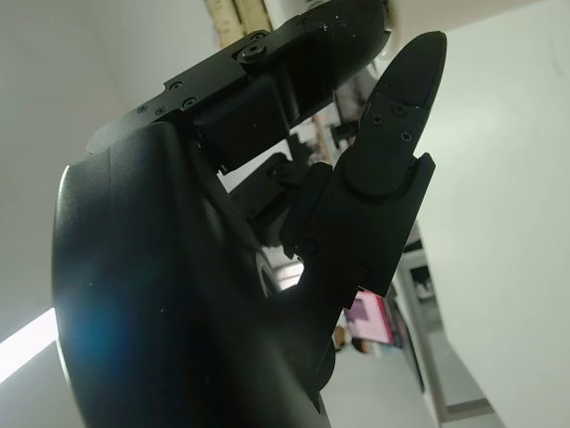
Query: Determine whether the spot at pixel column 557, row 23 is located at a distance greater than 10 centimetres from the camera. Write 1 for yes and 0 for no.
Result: 1
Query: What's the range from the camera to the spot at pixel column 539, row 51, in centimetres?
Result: 18.9
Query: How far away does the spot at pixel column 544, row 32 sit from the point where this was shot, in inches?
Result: 7.1
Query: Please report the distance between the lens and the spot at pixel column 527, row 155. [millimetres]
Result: 238
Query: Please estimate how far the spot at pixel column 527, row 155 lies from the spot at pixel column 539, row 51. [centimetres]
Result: 8.2
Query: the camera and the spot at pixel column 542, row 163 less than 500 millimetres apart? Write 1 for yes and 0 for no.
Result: 1
